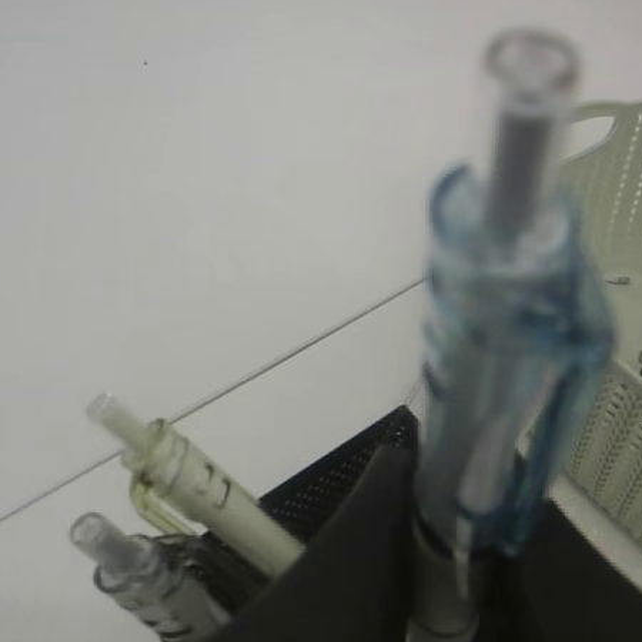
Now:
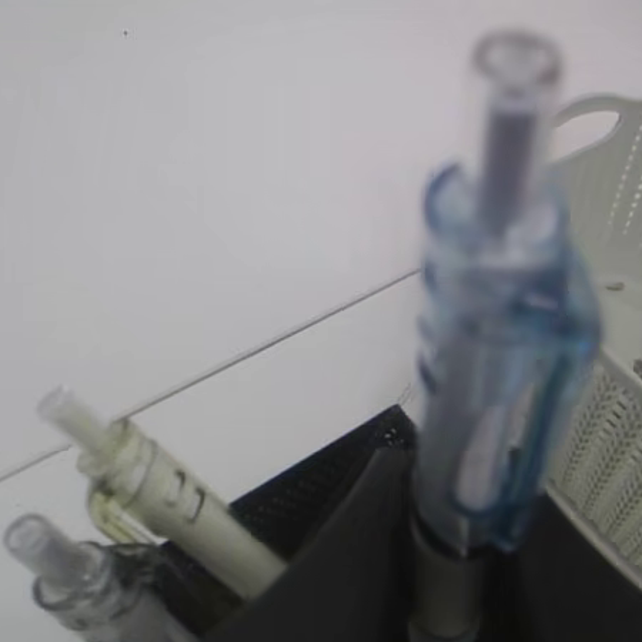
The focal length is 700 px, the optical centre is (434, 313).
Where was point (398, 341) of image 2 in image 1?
[414, 344]
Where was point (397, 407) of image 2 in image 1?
[404, 407]
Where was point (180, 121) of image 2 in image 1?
[200, 146]
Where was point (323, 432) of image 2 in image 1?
[346, 434]
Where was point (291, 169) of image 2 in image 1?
[307, 184]
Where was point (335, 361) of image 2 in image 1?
[355, 366]
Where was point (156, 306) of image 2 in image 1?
[186, 322]
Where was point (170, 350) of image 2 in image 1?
[201, 363]
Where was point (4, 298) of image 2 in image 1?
[48, 322]
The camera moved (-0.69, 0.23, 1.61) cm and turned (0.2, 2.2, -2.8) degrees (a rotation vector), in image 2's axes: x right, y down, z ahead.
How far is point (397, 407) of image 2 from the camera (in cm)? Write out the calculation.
Same point in image 1: (404, 407)
Lens distortion: small
With the camera's turn undone = (404, 407) rotated by (-0.2, -2.2, 2.8) degrees = (372, 407)
Shift in x = 372 - 397 = -25 px
Pixels from centre = 372 - 434 = -62 px
Depth = (focal length * move right - pixels from centre * move ahead) / shift = (700 * (-0.69) - (-62) * 1.61) / (-25) = (-483 - (-99.82)) / (-25) = -383.18 / (-25) = 15.3 cm
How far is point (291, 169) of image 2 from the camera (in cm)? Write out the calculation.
Same point in image 1: (307, 184)
Lens distortion: small
With the camera's turn undone = (307, 184) rotated by (-0.2, -2.2, 2.8) degrees = (286, 179)
Shift in y = 179 - 169 = 10 px
Pixels from centre = 179 - 313 = -134 px
Depth = (focal length * move down - pixels from centre * move ahead) / shift = (700 * 0.23 - (-134) * 1.61) / 10 = (161 - (-215.74)) / 10 = 376.74 / 10 = 37.7 cm
